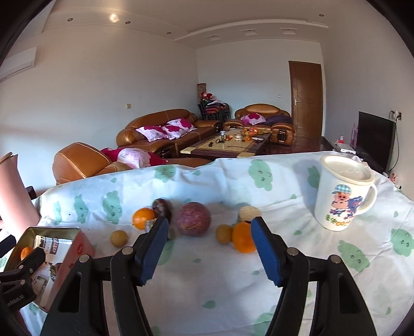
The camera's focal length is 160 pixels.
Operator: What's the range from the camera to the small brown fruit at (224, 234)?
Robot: roughly 7.8 inches
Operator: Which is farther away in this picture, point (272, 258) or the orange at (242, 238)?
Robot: the orange at (242, 238)
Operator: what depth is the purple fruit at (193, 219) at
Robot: roughly 7.8 inches
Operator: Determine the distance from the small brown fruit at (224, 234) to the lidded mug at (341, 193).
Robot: roughly 6.6 inches
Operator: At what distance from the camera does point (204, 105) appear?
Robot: roughly 150.9 inches
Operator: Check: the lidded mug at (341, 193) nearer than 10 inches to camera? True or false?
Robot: true
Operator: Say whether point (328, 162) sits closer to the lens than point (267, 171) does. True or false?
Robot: true
